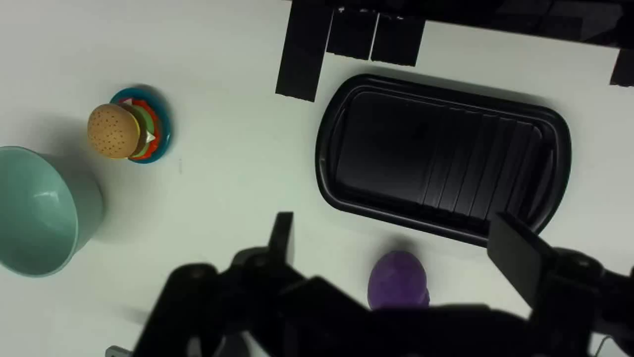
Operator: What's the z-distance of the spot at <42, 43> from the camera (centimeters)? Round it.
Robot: 50 cm
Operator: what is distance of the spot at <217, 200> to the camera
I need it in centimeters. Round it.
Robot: 49 cm
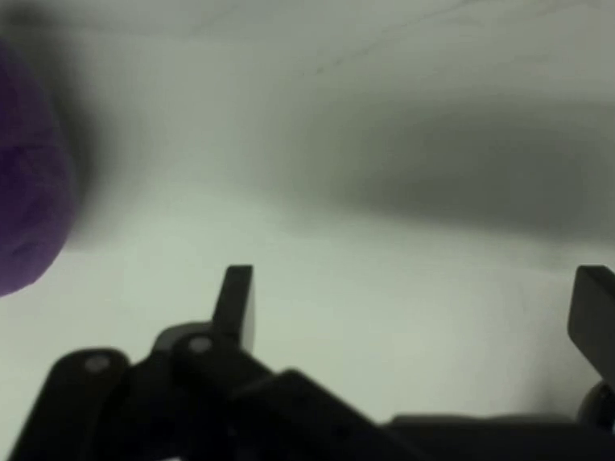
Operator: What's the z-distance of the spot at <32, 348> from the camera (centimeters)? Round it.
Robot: 24 cm
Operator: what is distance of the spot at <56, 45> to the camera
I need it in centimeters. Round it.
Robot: 20 cm
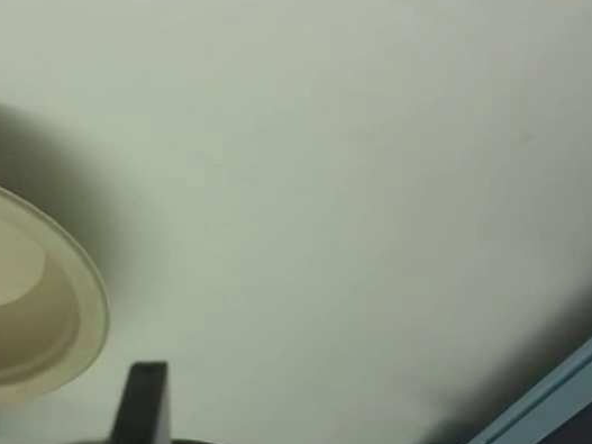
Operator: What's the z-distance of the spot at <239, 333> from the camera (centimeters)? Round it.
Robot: 42 cm
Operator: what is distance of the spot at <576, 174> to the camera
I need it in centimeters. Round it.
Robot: 35 cm
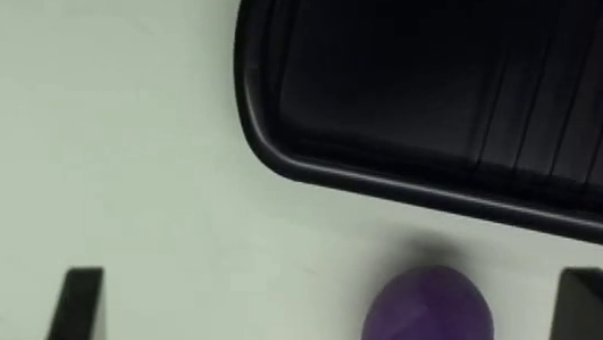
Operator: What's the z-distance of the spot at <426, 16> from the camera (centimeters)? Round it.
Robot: 44 cm
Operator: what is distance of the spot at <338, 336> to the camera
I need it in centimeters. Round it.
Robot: 48 cm
